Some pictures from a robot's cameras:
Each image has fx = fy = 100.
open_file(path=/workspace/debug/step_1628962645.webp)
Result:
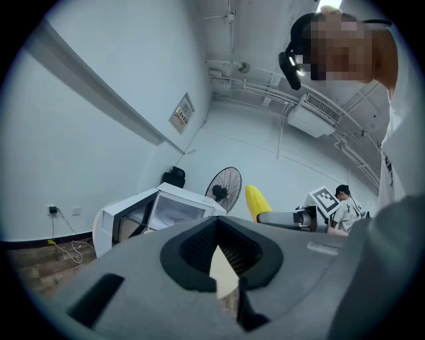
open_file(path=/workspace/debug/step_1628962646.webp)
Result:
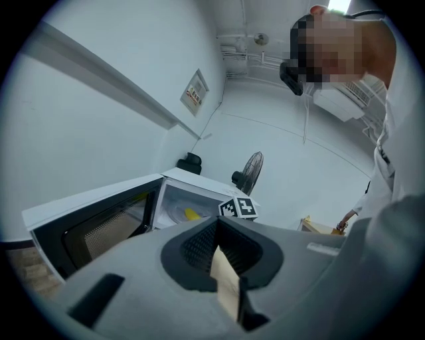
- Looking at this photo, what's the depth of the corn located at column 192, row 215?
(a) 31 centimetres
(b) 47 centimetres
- b
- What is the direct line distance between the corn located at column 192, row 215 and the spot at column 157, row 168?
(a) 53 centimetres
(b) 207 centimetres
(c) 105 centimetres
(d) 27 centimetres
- c
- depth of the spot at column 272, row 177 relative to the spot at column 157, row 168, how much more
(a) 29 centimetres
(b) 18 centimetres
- a
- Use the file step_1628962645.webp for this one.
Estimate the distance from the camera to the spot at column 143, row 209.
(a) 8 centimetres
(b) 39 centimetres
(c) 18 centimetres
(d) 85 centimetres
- b
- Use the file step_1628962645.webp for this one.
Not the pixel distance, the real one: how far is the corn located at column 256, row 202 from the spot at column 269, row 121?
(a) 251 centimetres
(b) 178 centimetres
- a
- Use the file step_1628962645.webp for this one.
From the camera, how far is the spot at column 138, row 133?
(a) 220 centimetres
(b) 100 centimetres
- b
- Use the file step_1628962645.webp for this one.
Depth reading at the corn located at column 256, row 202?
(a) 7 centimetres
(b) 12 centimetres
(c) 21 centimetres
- c
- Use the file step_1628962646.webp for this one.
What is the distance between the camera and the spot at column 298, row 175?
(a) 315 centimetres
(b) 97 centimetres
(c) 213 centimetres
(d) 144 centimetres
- d
